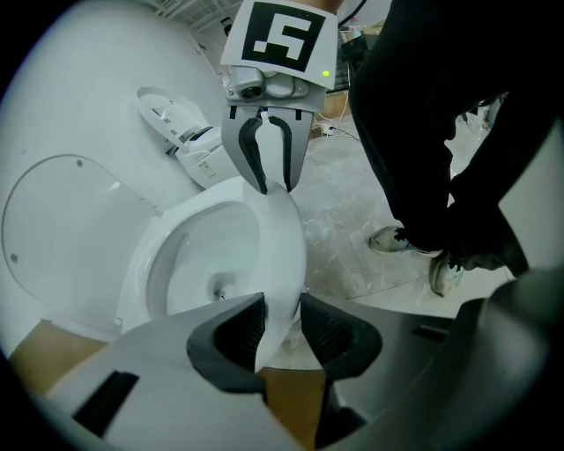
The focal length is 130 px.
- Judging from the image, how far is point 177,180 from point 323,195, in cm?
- My estimate is 89.5cm.
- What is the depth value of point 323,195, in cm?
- Depth: 70.9cm.
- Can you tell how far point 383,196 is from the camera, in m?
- I'd estimate 0.568m.
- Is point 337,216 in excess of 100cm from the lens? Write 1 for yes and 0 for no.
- 0
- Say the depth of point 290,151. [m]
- The depth is 0.144m.
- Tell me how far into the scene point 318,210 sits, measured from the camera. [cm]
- 67.4cm from the camera.
